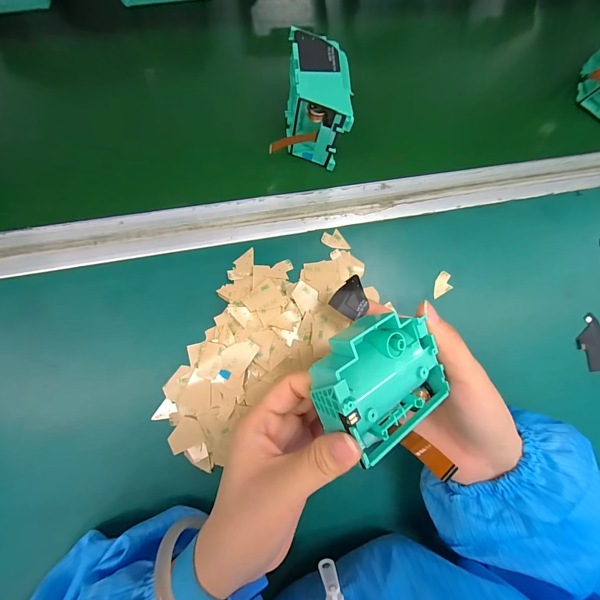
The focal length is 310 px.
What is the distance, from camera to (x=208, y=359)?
0.25 metres

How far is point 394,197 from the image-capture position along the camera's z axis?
29.4cm

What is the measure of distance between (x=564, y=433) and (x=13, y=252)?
42.6 cm

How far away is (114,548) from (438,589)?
0.679ft

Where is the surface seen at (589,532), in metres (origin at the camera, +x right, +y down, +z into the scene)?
(0.187, 0.150, 0.203)

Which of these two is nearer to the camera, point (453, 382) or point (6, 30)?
point (453, 382)

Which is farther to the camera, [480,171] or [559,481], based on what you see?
[480,171]

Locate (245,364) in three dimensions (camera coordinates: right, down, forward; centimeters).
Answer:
(-4.3, 5.2, 25.1)

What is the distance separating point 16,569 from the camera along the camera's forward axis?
0.35 m

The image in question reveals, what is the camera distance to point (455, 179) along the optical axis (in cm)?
30.6

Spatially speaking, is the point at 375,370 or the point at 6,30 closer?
the point at 375,370

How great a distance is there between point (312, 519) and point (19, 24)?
1.643 ft

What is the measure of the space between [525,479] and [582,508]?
0.188 ft

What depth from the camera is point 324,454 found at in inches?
6.39

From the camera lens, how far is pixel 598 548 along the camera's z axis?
200 millimetres

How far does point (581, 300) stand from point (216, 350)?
1.140 feet

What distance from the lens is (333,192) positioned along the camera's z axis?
11.41 inches

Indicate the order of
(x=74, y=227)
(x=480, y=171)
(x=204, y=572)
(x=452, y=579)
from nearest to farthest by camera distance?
(x=204, y=572) → (x=452, y=579) → (x=74, y=227) → (x=480, y=171)

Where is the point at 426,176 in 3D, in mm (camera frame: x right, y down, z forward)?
(122, -119, 303)

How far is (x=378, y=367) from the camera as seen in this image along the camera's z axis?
0.569 ft

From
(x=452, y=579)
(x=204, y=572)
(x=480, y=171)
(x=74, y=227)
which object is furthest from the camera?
(x=480, y=171)

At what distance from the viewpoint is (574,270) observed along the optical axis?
309 millimetres

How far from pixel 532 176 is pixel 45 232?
451 millimetres
